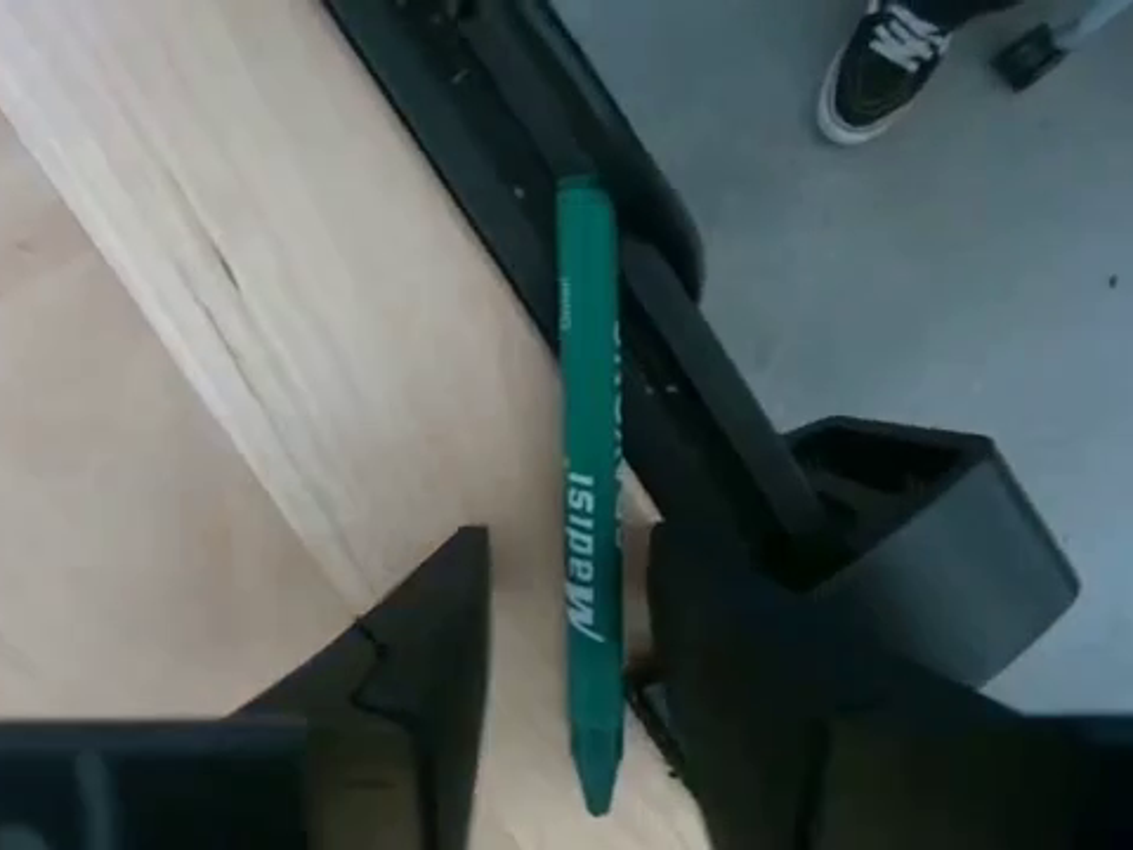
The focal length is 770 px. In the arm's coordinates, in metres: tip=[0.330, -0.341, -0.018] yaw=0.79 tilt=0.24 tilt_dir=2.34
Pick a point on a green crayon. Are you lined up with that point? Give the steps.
Green crayon: pixel (584, 482)
Where the gripper would land: (572, 565)
Offset right in the image ≈ 0.000 m
Offset up in the image ≈ 0.016 m
Image right, in the arm's axes = (cos(yaw), sin(yaw)) = (cos(0.79), sin(0.79)) = (0.704, 0.710)
Image up, in the arm's axes = (-sin(yaw), cos(yaw)) = (-0.710, 0.704)
Move = offset right × image right + offset up × image up = 0.000 × (0.704, 0.710) + 0.016 × (-0.710, 0.704) = (-0.011, 0.011) m
New position = tip + move = (0.330, -0.341) + (-0.011, 0.011) = (0.319, -0.330) m
Length of the move = √((-0.011)² + 0.011²) = 0.016 m
Lined up (within 0.02 m)? 0.016 < 0.02, so yes
